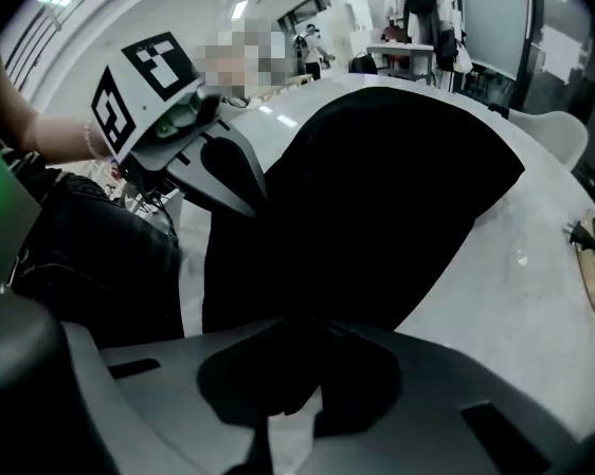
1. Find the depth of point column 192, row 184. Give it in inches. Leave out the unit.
4.7
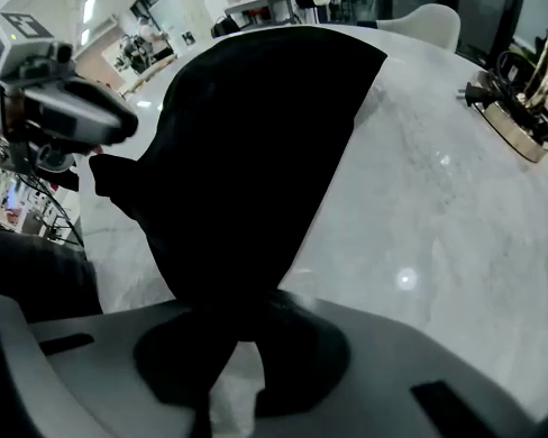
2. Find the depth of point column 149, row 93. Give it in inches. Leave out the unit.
12.4
